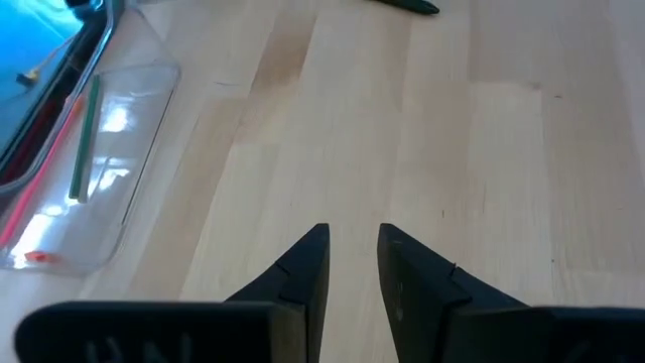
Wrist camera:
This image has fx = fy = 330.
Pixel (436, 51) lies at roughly 0.27 meters from the camera.
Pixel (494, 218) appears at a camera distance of 0.20 meters.
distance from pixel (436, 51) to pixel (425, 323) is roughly 0.25 meters
